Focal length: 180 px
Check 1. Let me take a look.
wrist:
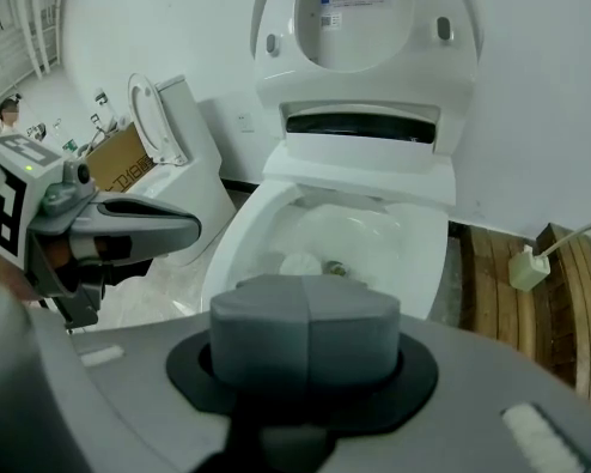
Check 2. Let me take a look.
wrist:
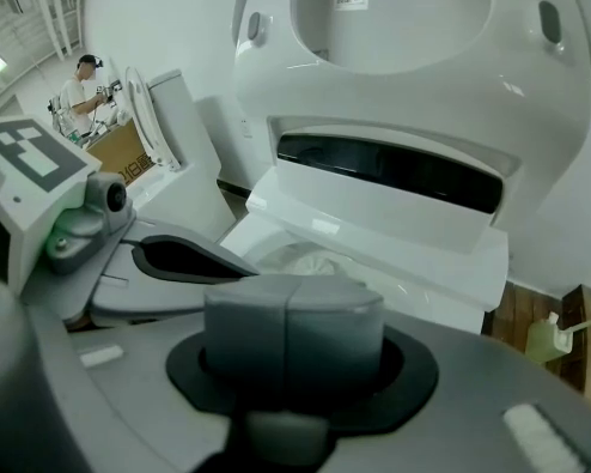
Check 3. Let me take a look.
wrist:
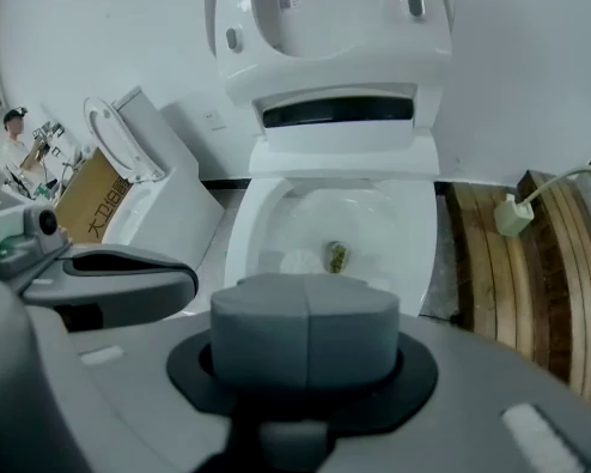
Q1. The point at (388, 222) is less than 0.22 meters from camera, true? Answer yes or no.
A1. No

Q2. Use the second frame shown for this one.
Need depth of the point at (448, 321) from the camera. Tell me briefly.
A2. It's roughly 0.167 meters from the lens.

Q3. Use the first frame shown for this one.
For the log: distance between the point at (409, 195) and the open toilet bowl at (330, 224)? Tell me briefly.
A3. Roughly 0.220 meters.

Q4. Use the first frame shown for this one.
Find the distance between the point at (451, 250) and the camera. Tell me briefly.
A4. 0.581 meters or so.

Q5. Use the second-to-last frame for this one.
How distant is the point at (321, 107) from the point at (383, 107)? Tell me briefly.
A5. Estimated: 0.068 meters.

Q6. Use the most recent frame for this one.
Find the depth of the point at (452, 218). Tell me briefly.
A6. Around 0.564 meters.

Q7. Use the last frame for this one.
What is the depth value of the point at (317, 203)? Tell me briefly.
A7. Roughly 0.476 meters from the viewpoint.

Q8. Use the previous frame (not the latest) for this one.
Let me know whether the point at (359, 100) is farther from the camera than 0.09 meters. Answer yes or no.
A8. Yes

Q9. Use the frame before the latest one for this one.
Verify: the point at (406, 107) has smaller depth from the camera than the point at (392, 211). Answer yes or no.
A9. Yes

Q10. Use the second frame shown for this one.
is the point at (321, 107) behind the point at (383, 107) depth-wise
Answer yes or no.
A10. Yes

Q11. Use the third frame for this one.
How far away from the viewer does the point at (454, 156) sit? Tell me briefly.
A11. Roughly 0.469 meters.

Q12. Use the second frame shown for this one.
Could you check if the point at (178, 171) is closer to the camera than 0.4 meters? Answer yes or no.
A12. No

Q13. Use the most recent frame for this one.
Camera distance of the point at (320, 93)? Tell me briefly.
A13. Roughly 0.263 meters.

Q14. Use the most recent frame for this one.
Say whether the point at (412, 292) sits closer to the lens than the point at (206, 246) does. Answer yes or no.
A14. Yes

